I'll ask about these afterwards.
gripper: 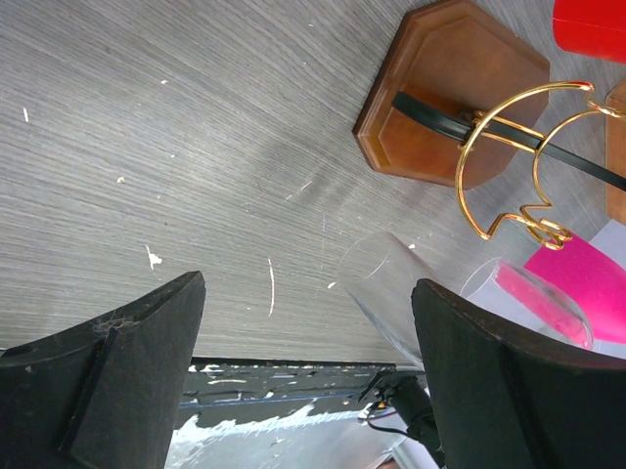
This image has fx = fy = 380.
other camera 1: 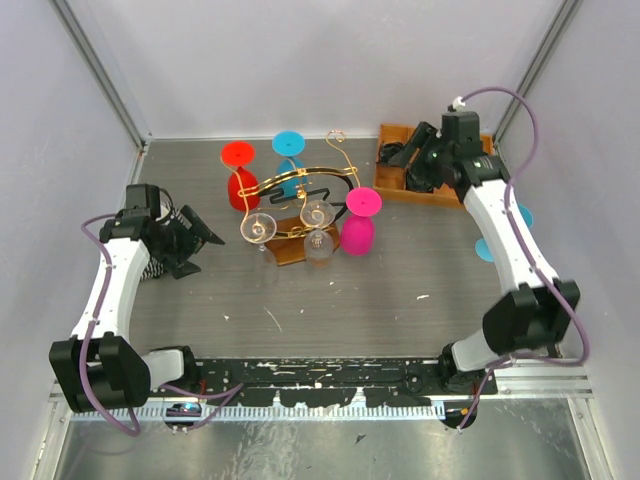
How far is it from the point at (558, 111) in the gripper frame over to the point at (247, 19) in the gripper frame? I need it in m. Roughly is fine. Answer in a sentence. The actual distance between the point at (558, 111) in the gripper frame and the point at (247, 19) in the gripper frame is close to 0.38 m.
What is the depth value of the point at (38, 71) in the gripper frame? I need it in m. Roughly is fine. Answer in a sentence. The depth of the point at (38, 71) in the gripper frame is 0.18 m.
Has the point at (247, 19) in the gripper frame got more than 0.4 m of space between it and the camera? no
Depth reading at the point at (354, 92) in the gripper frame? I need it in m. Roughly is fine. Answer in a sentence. The point at (354, 92) in the gripper frame is at a depth of 0.28 m.
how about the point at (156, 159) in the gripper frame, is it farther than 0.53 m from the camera no
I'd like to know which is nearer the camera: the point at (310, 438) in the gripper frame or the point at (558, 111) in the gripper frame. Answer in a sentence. Comparing the point at (310, 438) in the gripper frame with the point at (558, 111) in the gripper frame, the nearer to the camera is the point at (558, 111) in the gripper frame.
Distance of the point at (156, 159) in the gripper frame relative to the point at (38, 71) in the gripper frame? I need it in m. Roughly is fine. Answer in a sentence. The distance of the point at (38, 71) in the gripper frame from the point at (156, 159) in the gripper frame is about 0.07 m.
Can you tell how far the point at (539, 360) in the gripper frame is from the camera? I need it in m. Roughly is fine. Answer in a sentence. The range from the camera to the point at (539, 360) in the gripper frame is 0.07 m.
